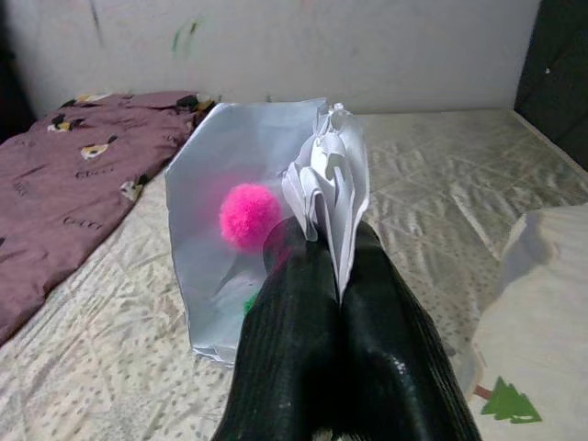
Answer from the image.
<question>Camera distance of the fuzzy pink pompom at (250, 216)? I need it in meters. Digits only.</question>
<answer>0.11</answer>
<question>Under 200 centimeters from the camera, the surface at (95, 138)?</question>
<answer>Yep</answer>
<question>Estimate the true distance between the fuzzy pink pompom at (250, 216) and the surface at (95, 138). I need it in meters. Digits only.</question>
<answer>1.26</answer>
